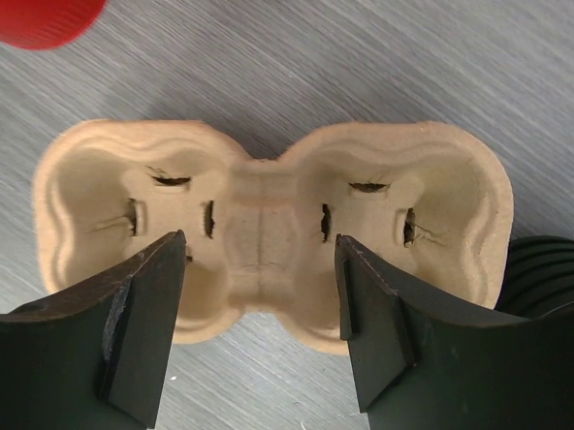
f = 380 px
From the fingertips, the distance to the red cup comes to 16.9 cm.
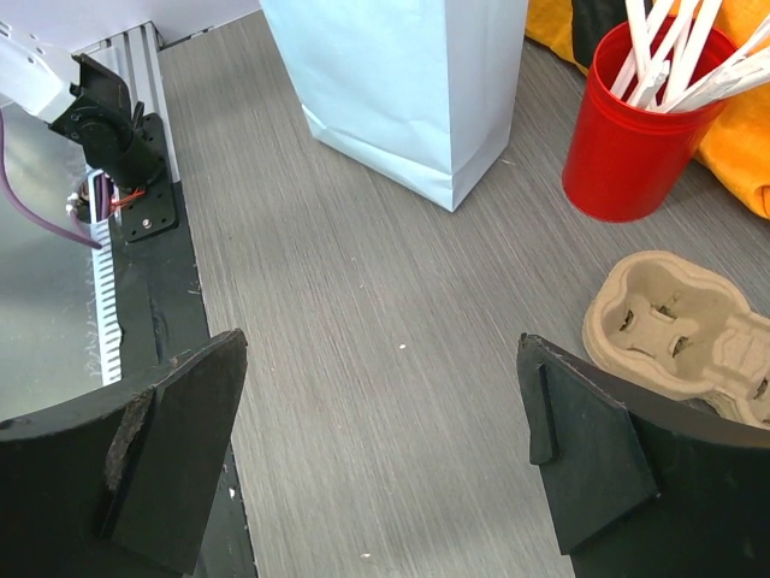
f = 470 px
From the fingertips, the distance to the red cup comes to 34.1 cm.
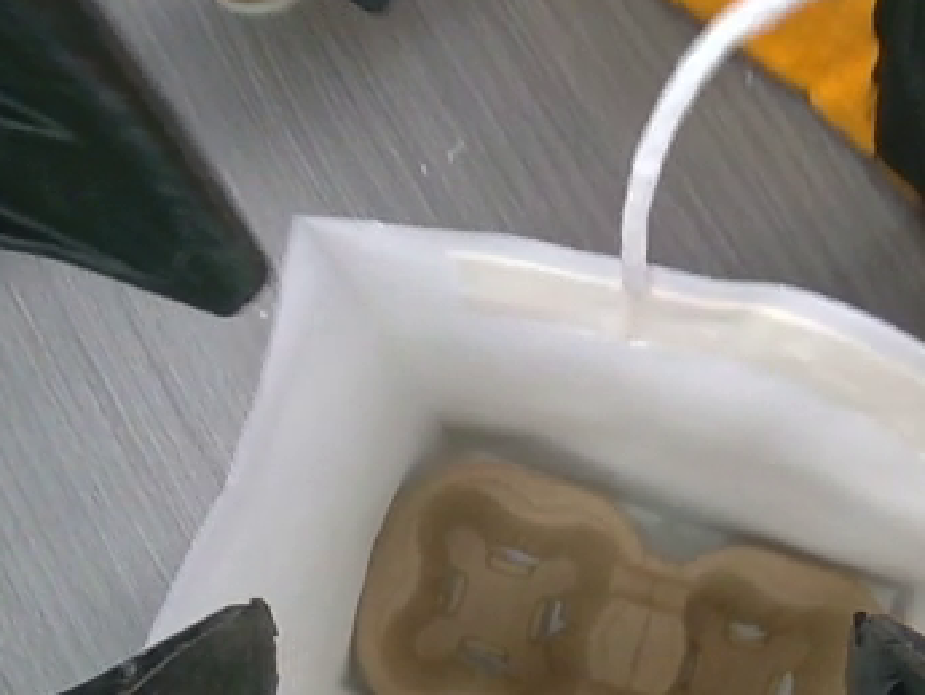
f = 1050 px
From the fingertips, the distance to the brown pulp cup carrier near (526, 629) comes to 29.9 cm.
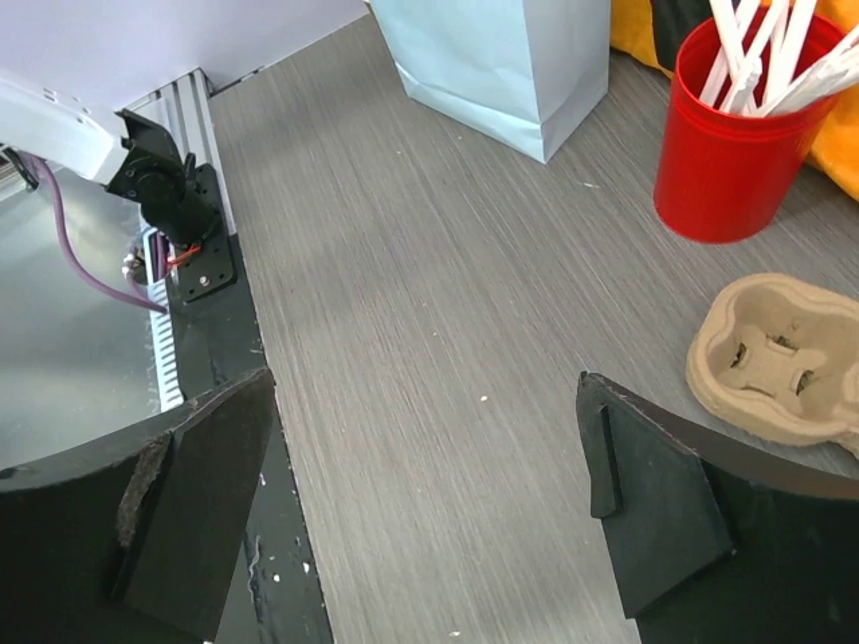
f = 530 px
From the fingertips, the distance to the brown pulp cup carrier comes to 35.5 cm.
